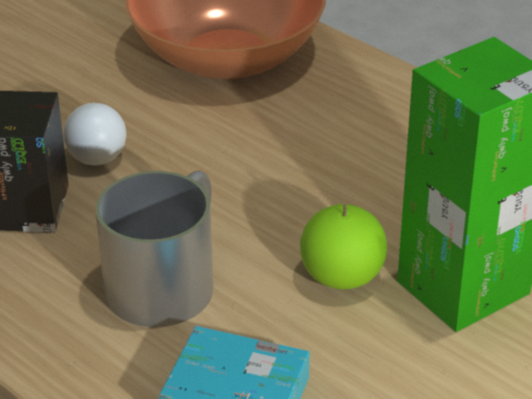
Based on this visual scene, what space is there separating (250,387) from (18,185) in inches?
10.64

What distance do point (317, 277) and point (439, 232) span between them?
104 millimetres

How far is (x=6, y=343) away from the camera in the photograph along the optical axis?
1.004 m

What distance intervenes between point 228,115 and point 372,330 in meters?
0.298

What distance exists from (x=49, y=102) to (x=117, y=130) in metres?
0.084

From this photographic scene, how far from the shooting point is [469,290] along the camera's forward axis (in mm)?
990

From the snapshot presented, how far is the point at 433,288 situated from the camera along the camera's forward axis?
39.89 inches

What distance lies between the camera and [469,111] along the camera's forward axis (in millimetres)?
898

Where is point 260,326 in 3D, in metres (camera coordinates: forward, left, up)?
(1.017, 0.004, -0.093)

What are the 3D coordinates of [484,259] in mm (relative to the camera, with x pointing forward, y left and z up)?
(981, -155, -43)

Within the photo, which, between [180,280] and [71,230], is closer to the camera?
[180,280]

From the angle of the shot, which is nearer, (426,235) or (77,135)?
(426,235)

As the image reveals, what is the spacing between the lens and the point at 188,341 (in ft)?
3.168

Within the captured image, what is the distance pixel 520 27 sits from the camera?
9.948ft

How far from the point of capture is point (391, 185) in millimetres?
1149

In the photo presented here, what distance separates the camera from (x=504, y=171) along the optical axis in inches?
36.97

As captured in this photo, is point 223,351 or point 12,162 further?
point 12,162
